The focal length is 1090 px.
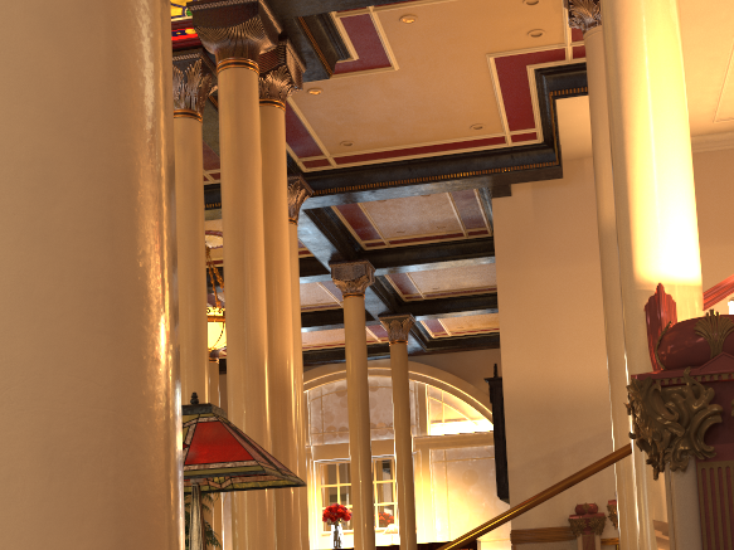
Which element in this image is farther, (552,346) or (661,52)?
(552,346)

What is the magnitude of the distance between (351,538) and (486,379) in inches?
480

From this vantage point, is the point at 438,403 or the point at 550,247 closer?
the point at 550,247

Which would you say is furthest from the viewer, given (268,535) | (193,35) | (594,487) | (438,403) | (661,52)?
(438,403)

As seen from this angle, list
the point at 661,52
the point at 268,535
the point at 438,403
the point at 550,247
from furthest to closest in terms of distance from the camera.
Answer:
the point at 438,403, the point at 550,247, the point at 268,535, the point at 661,52

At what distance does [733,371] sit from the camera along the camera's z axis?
275cm

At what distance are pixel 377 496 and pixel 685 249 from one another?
856 inches

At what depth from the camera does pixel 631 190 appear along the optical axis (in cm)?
484

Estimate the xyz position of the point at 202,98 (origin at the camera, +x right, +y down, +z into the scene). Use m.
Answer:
(-1.60, -1.66, 10.99)

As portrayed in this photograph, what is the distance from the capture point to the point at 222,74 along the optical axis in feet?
32.5

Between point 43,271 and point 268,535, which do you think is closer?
point 43,271

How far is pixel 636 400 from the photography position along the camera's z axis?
290 centimetres

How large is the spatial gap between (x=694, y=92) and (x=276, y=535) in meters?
7.42

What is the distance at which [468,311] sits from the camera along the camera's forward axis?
21.9 m

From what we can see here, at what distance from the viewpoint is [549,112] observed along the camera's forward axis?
13.2m

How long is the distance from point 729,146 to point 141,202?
14.8m

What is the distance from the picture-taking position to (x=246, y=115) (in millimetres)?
9774

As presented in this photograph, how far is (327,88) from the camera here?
12.5 meters

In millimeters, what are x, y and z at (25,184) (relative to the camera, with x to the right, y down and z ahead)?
(-184, -47, 612)

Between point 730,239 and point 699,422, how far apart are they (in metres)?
12.2

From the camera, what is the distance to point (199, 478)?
1.84 metres

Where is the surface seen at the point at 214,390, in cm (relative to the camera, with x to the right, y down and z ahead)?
(-308, 237, 2240)

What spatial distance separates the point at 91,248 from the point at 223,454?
3.73 feet
